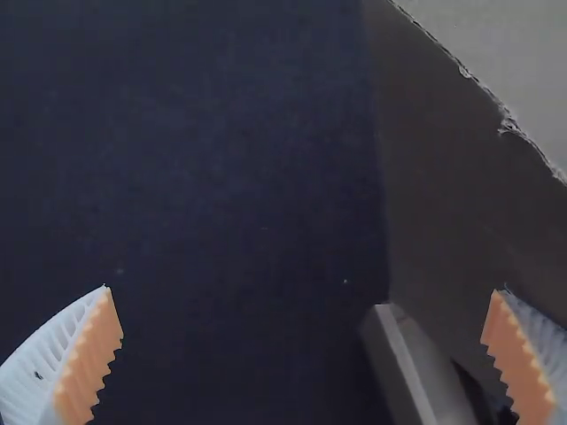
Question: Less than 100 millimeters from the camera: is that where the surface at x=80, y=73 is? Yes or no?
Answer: no

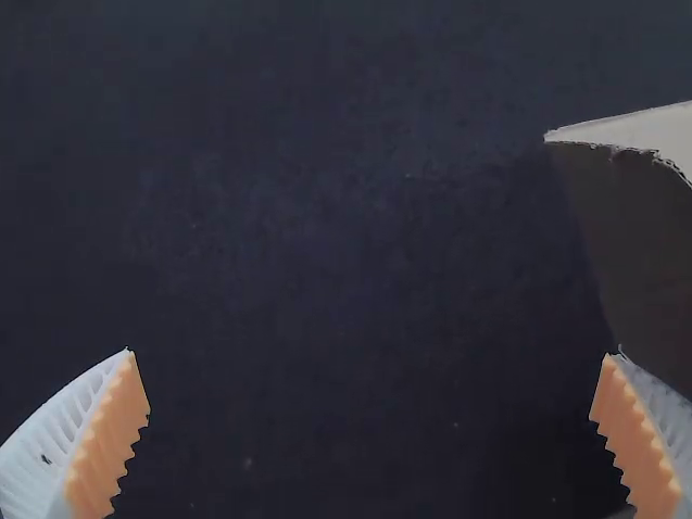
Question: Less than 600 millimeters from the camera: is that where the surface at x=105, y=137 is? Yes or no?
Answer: yes

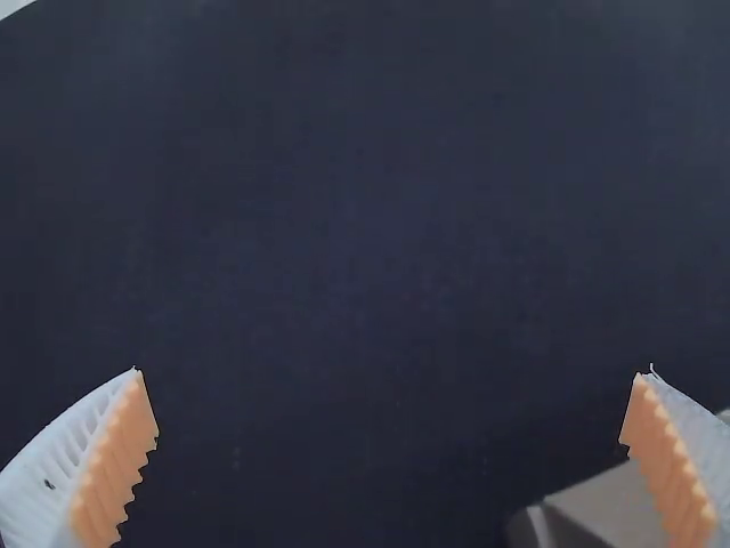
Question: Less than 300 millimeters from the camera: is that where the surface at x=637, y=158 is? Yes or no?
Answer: no

